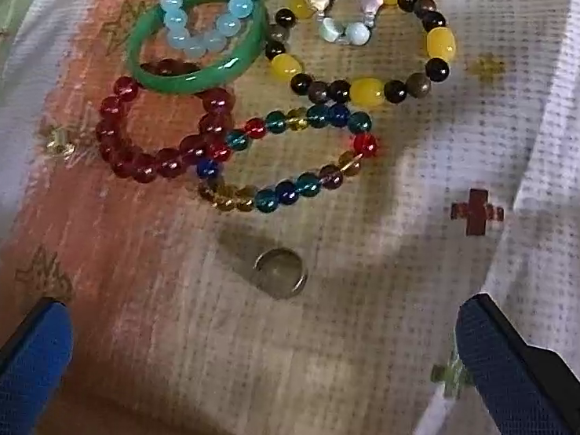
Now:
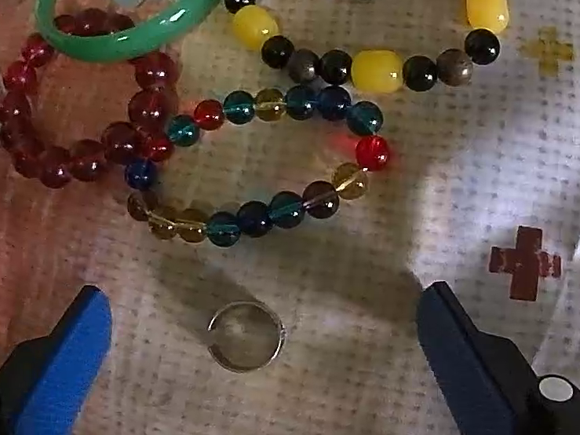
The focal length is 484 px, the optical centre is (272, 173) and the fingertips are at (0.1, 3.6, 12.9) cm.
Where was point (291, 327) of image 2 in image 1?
[312, 266]
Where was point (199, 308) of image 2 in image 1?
[247, 258]
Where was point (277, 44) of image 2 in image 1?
[300, 79]
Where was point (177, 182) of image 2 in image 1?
[234, 174]
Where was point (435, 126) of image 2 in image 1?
[408, 124]
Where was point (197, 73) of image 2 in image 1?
[246, 101]
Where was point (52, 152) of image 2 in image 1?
[141, 159]
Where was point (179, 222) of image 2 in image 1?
[235, 199]
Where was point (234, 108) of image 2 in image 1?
[272, 123]
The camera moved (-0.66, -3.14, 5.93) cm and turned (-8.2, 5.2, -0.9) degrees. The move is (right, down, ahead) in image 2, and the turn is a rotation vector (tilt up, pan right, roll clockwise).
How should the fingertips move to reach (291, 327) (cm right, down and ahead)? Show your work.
In image 1: (312, 266)
Lens distortion: small
Without the rotation = (312, 266) rotated by (8.2, -5.2, 0.9) degrees = (267, 196)
Shift in y = 196 - 327 = -131 px
Pixels from centre = 196 - 173 = 23 px
Depth = (focal length × move down - pixels from centre × move ahead) / shift = (484 × (-3.14) - 23 × 5.93) / (-131) = (-1519.76 - 136.39) / (-131) = -1656.15 / (-131) = 12.6 cm
Right of the camera ≈ 0.5 cm
Down from the camera ≈ 4.2 cm
Offset = (right, down, depth) - fingertips = (0.5, 4.2, 12.6) - (0.1, 3.6, 12.9) = (0.4, 0.6, -0.3) cm
Would the fingertips close on that exact spot? yes
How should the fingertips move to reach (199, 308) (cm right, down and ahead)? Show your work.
In image 1: (247, 258)
Lens distortion: small
Without the rotation = (247, 258) rotated by (8.2, -5.2, 0.9) degrees = (202, 188)
Shift in y = 188 - 308 = -120 px
Pixels from centre = 188 - 173 = 15 px
Depth = (focal length × move down - pixels from centre × move ahead) / shift = (484 × (-3.14) - 15 × 5.93) / (-120) = (-1519.76 - 88.95) / (-120) = -1608.71 / (-120) = 13.4 cm
Right of the camera ≈ -2.1 cm
Down from the camera ≈ 3.9 cm
Offset = (right, down, depth) - fingertips = (-2.1, 3.9, 13.4) - (0.1, 3.6, 12.9) = (-2.2, 0.3, 0.5) cm
Would the fingertips close on that exact spot? maybe
